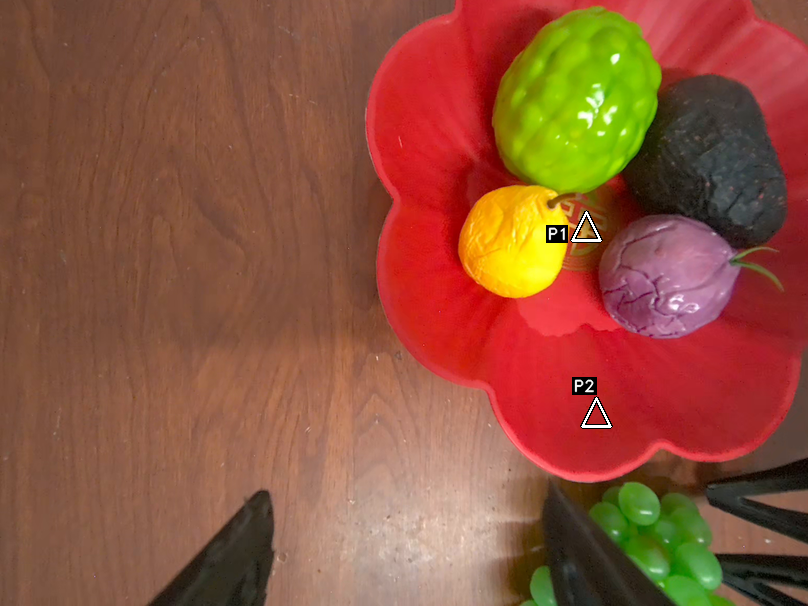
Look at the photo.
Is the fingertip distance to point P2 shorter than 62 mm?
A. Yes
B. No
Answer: B
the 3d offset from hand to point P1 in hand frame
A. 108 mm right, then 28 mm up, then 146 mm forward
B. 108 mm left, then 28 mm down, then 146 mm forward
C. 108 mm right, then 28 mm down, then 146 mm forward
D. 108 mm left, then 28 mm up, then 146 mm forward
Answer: A
